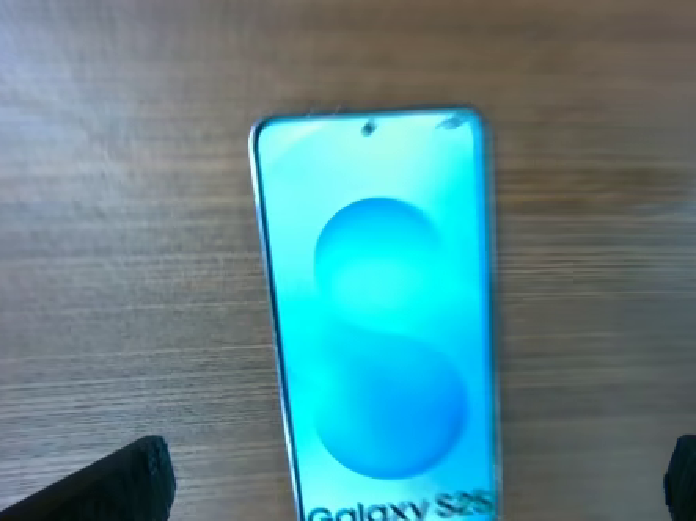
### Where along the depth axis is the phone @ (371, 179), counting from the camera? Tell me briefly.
The phone is at a depth of 6.3 inches.

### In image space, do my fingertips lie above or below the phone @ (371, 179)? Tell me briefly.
In the picture, the fingertips are below the phone @ (371, 179).

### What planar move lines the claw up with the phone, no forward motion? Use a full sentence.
In the wrist camera view, aligning the jaws with the phone takes a move of 0.6 inches left and 1.2 inches up.

